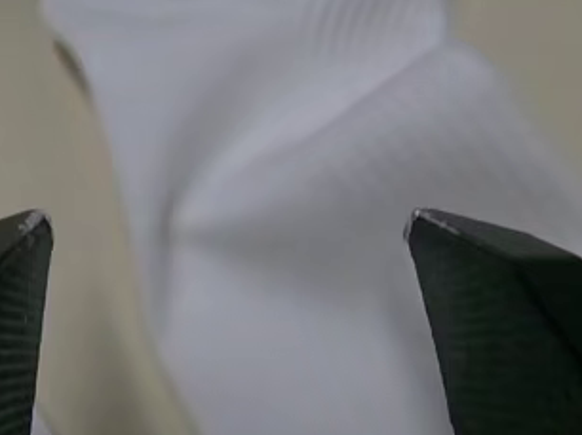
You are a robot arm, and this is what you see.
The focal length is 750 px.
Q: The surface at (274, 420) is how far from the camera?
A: Depth: 13.7 cm.
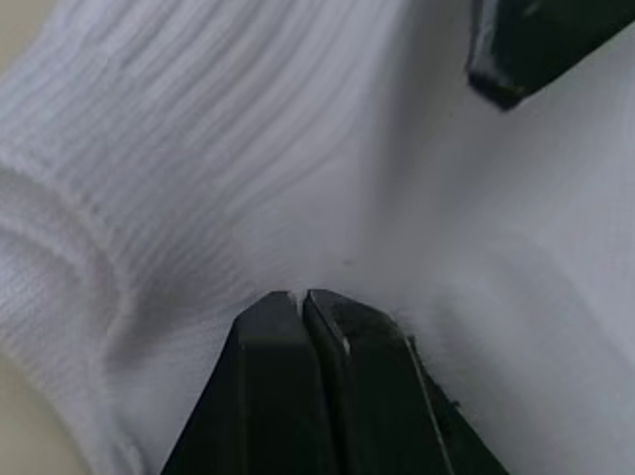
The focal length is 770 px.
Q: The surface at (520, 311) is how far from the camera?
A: Depth: 7.5 cm.
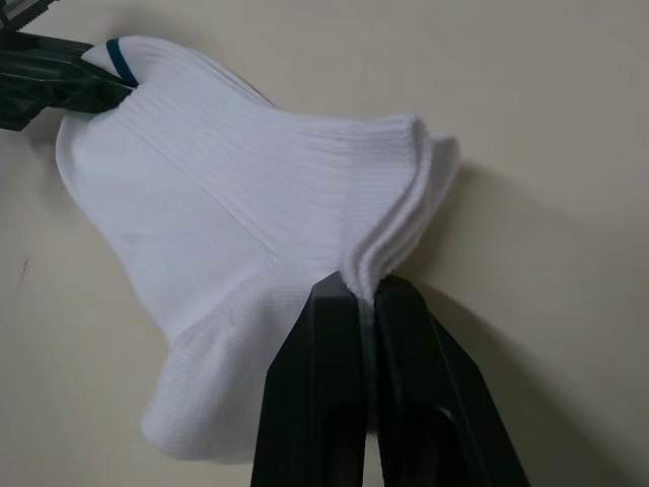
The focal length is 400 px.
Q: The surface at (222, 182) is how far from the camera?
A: Depth: 14.4 cm.
